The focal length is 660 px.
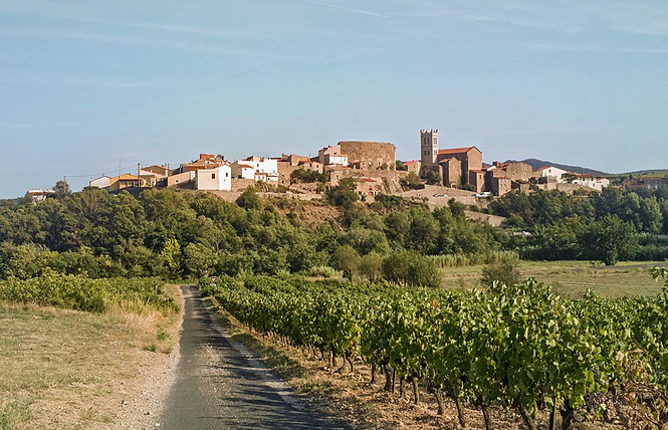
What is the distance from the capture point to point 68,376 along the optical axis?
1194cm

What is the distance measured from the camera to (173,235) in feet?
218

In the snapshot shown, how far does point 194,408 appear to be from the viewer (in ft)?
34.2

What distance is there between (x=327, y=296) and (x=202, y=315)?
1914 centimetres

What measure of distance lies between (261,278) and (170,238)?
18.1 metres

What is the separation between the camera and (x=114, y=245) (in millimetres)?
65875

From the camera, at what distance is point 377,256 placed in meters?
55.2

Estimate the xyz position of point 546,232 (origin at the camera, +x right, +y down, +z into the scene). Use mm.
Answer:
(23437, 1935, 72938)

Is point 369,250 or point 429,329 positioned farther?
point 369,250

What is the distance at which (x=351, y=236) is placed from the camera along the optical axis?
2655 inches

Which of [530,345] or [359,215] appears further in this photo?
[359,215]

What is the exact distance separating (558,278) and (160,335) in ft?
108

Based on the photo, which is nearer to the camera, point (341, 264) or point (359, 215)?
point (341, 264)

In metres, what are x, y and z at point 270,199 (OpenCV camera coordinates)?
(-7.46, -1.84, 78.12)

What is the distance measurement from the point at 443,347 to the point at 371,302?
6422mm

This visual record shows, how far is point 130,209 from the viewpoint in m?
71.2

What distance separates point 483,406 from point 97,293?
73.8 feet

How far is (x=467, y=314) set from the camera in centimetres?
794

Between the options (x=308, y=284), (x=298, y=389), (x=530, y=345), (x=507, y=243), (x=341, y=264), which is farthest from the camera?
(x=507, y=243)

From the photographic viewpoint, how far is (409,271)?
4812cm

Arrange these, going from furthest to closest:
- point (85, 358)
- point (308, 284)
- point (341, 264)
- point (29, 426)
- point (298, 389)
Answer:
point (341, 264) → point (308, 284) → point (85, 358) → point (298, 389) → point (29, 426)

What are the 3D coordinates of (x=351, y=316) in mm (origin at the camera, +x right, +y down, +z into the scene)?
(341, 2034, 13219)

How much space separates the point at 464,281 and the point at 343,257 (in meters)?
13.2
